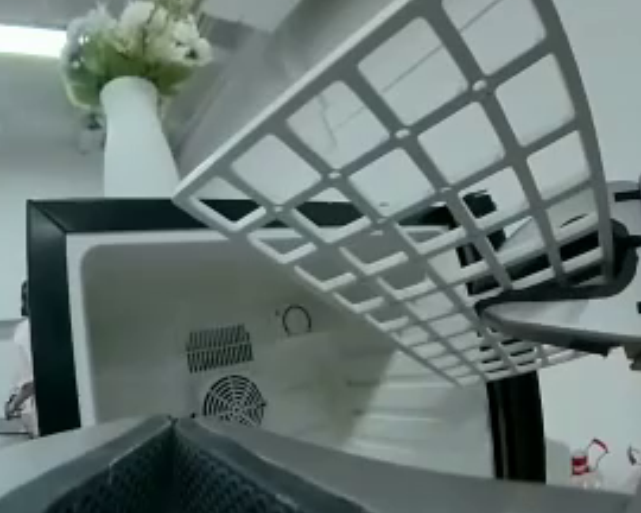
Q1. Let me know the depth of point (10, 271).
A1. Approximately 1.996 meters.

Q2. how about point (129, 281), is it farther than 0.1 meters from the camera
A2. Yes.

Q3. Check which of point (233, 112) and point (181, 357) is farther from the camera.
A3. Point (233, 112).

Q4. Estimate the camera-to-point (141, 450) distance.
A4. Approximately 0.081 meters.

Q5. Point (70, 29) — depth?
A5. Approximately 0.323 meters.

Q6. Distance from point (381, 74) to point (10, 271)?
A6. Approximately 2.840 meters.

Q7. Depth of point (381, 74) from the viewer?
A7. Approximately 1.856 meters.

